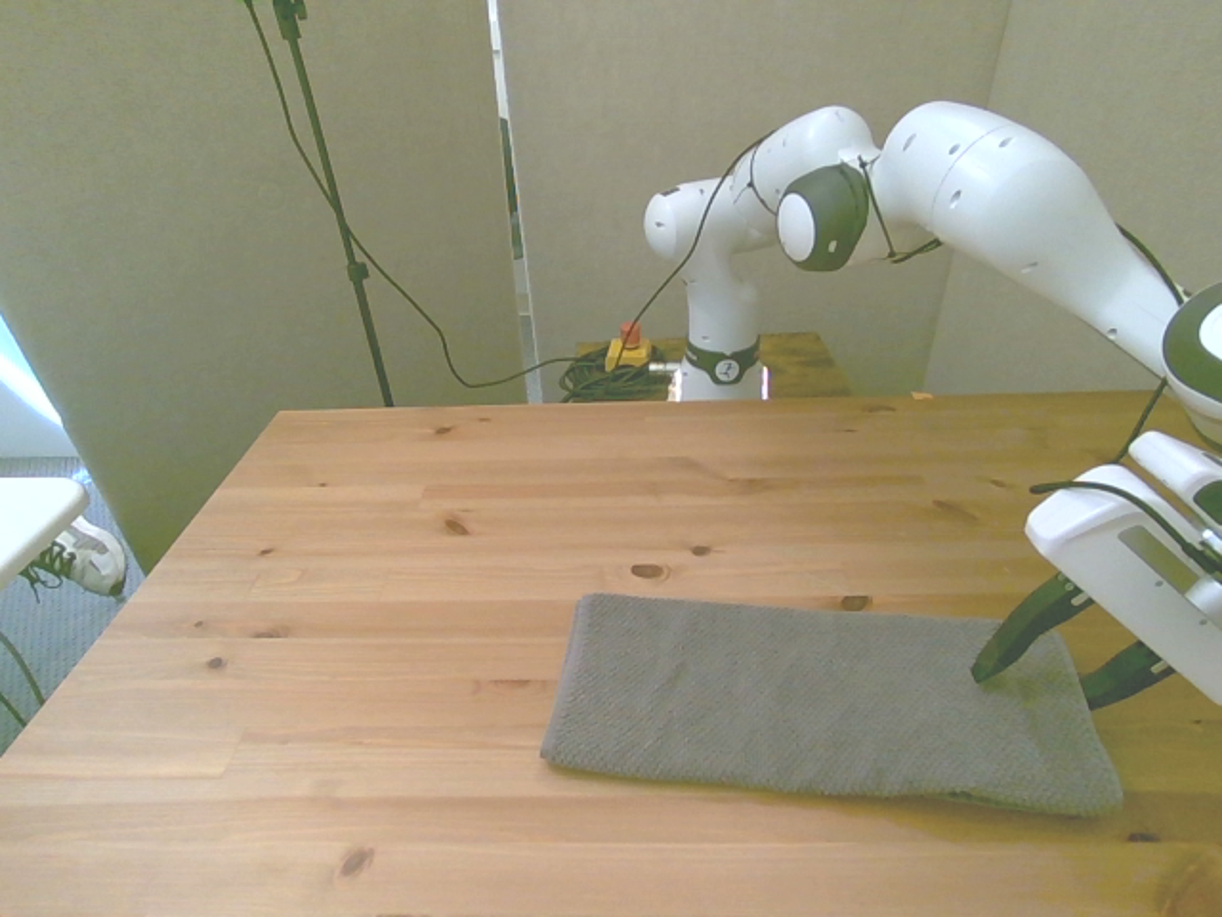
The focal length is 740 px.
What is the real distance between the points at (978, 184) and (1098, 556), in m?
0.331
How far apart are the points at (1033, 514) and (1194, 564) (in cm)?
9.6
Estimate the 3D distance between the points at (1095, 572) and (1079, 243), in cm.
29.6
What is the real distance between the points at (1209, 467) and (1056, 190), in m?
0.272
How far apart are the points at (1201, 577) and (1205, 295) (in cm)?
18.7
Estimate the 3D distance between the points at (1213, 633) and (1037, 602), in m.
0.105
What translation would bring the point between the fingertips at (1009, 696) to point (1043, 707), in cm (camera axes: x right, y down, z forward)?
3.1, 1.1, 0.9
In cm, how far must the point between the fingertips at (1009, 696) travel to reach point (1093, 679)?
5.9
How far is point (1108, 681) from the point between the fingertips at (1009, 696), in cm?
6.5
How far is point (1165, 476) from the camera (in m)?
0.450
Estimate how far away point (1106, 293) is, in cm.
63.3
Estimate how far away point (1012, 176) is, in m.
0.608
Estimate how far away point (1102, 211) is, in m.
0.609
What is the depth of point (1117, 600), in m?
0.487
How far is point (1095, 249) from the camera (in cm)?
62.0
